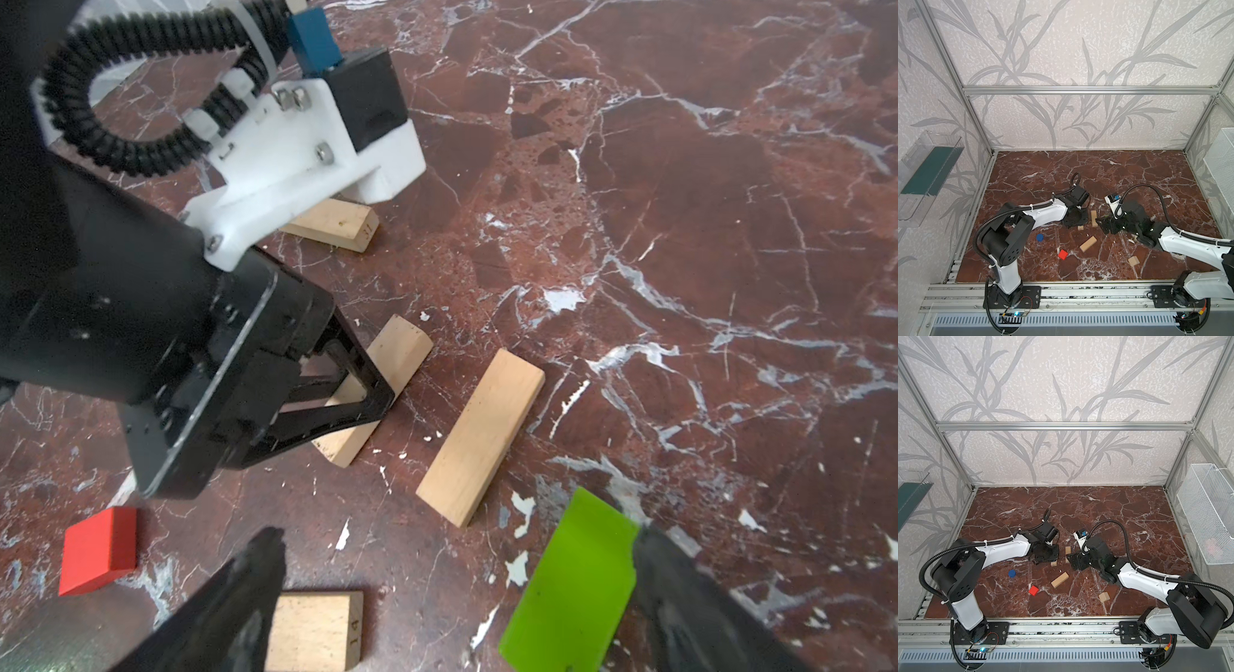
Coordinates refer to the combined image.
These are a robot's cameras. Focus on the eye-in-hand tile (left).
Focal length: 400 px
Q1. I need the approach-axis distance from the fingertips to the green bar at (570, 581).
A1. That'd be 2.6 cm.

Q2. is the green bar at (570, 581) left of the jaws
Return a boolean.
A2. False

